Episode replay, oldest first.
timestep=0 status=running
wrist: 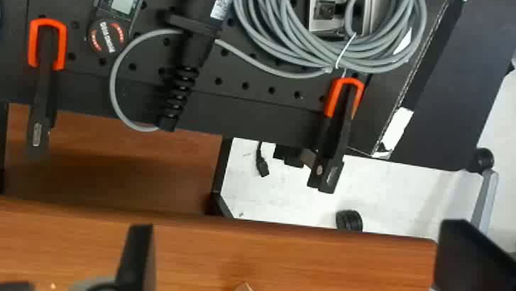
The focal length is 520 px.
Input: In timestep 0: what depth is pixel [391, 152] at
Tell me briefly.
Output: That's 535 mm.
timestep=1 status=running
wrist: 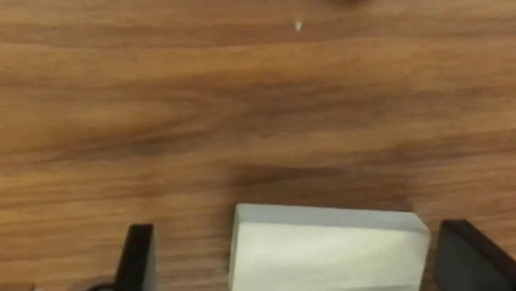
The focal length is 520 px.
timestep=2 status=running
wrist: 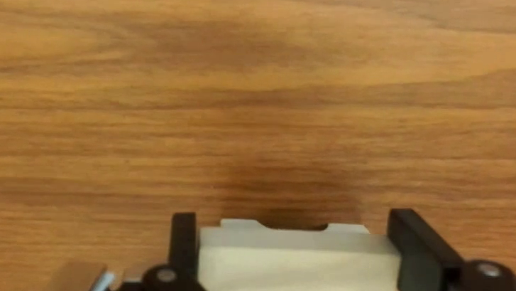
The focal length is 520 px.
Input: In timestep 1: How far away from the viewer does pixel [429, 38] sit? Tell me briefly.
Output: I'd estimate 171 mm.
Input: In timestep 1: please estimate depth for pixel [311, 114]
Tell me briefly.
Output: Somewhere near 173 mm.
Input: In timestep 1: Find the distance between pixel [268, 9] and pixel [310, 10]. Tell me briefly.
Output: It's about 13 mm.
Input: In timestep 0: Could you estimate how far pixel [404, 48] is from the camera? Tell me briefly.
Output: About 495 mm.
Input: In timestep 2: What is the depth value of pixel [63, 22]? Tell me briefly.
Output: It's about 205 mm away.
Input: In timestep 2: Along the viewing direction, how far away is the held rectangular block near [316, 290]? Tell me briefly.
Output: The camera is 163 mm from the held rectangular block near [316, 290].
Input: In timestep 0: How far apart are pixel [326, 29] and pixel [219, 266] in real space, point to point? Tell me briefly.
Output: 246 mm
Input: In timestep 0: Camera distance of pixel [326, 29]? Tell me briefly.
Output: I'd estimate 475 mm.
